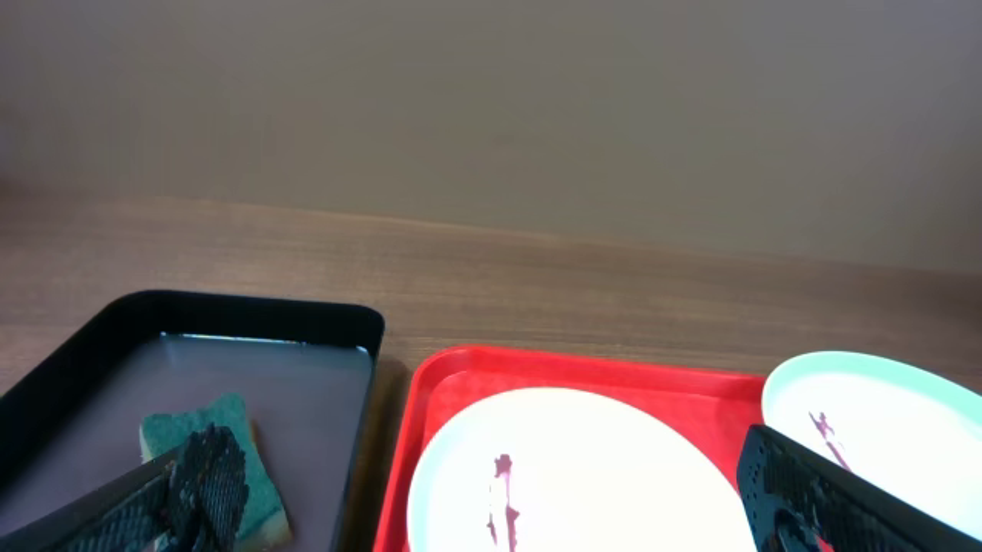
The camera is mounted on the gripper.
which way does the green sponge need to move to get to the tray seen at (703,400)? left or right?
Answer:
right
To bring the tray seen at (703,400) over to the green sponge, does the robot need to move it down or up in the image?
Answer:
down
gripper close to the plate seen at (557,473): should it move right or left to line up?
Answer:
right
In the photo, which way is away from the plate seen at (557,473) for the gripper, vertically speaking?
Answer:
up
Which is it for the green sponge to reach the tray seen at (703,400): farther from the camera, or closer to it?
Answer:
farther
